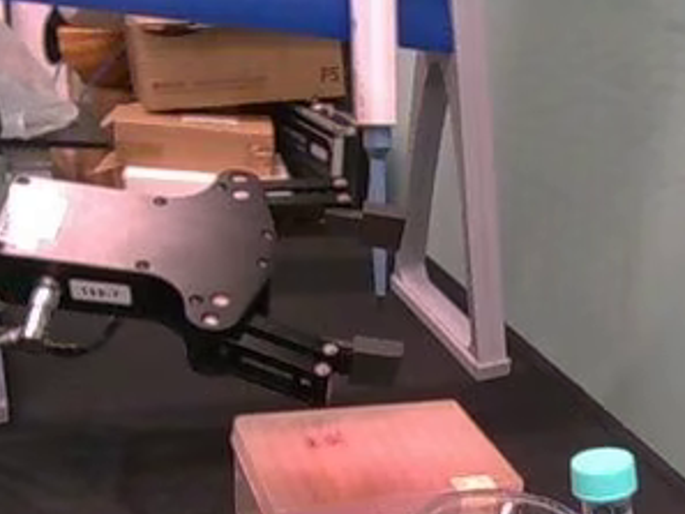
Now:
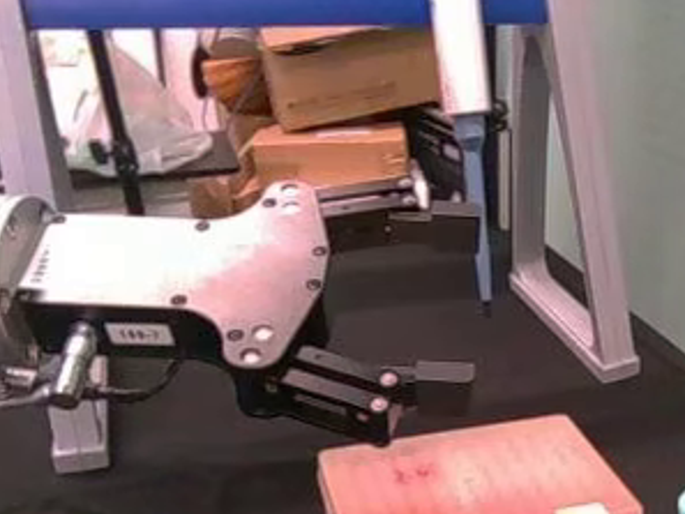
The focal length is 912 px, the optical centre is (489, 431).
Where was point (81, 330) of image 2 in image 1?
[46, 283]
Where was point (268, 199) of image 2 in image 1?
[218, 183]
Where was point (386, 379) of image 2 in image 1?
[328, 349]
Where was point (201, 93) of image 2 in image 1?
[53, 59]
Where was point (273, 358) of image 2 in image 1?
[230, 322]
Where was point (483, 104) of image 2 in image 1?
[391, 119]
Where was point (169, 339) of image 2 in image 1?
[128, 299]
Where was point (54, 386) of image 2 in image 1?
[22, 331]
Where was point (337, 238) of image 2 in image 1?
[280, 225]
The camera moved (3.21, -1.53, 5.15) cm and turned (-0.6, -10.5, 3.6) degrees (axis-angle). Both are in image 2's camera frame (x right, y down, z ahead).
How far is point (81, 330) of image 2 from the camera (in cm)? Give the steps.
Match in image 1: (46, 283)
Lens distortion: small
With the camera's turn undone = (46, 283) rotated by (0.6, 10.5, -3.6) degrees = (229, 305)
Parallax in x = 229 − 81 = 148 px
Pixels from centre = 229 − 489 = -260 px
Depth = (focal length × move right − pixels from centre × move ahead) ÷ parallax = (912 × 3.21 − (-260) × 5.15) ÷ 148 = (2927.52 − (-1339)) ÷ 148 = 4266.52 ÷ 148 = 28.8 cm
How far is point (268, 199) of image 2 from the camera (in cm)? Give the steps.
Match in image 1: (218, 183)
Lens distortion: small
With the camera's turn undone = (218, 183) rotated by (0.6, 10.5, -3.6) degrees = (377, 194)
Parallax in x = 377 − 268 = 109 px
Pixels from centre = 377 − 489 = -112 px
Depth = (focal length × move right − pixels from centre × move ahead) ÷ parallax = (912 × 3.21 − (-112) × 5.15) ÷ 109 = (2927.52 − (-576.8)) ÷ 109 = 3504.32 ÷ 109 = 32.1 cm
